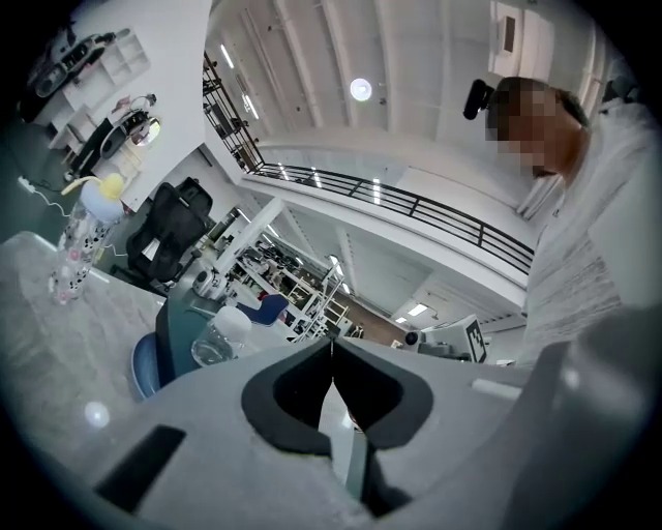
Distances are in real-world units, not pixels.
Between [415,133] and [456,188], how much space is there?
2.386 meters

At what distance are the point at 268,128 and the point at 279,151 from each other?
48.48 inches

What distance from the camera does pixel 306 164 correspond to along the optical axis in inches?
270.71

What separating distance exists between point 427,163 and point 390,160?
1037 millimetres

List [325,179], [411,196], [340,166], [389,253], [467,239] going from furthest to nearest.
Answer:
1. [340,166]
2. [325,179]
3. [389,253]
4. [411,196]
5. [467,239]

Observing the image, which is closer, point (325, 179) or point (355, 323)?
point (325, 179)

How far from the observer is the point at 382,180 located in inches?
224.55

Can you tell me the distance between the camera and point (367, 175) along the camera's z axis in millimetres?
5906

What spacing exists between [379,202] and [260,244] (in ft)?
8.373

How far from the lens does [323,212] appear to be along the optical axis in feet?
9.264

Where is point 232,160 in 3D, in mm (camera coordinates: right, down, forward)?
(-3063, -3083, 3920)

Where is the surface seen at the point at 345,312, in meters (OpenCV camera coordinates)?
(0.633, 2.163, 6.264)

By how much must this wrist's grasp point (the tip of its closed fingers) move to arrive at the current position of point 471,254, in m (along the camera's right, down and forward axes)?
(1.980, -0.135, 1.669)

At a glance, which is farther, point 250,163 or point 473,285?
point 250,163

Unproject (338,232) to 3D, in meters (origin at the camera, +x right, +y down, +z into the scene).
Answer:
(0.175, -0.600, 3.364)

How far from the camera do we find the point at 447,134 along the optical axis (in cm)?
294.4

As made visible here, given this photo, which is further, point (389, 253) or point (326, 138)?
point (326, 138)

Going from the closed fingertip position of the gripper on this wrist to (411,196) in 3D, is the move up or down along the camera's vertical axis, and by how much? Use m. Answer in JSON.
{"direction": "up", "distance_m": 1.327}

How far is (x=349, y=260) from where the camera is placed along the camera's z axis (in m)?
4.575

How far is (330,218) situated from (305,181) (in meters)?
1.830

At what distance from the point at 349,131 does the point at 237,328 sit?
641.3cm

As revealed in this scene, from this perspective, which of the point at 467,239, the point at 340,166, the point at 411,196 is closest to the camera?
the point at 467,239

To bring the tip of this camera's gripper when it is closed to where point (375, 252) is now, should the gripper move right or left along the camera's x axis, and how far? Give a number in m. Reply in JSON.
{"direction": "right", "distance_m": 1.036}

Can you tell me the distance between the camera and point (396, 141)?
3.850 meters

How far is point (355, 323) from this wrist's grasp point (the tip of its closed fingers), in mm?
6704

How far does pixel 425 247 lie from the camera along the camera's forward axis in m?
2.057

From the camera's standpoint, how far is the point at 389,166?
5019 millimetres
